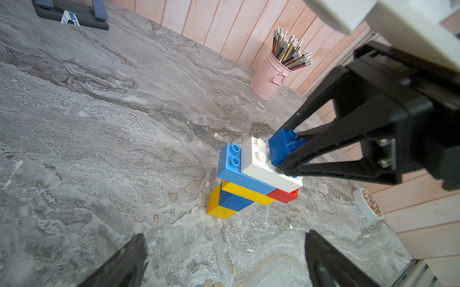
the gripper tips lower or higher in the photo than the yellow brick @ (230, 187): lower
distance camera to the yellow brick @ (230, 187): 16.0 cm
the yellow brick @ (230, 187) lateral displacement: right: 0.5 cm
